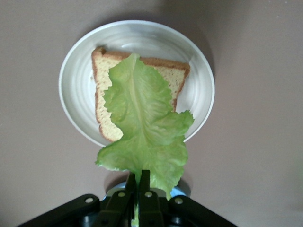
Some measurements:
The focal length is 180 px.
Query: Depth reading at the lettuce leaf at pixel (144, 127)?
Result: approx. 0.146 metres
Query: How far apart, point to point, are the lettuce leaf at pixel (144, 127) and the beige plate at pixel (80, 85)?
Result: approx. 0.138 metres
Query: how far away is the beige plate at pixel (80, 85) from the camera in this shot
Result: approx. 0.240 metres
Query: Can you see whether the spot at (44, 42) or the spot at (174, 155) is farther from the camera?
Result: the spot at (44, 42)
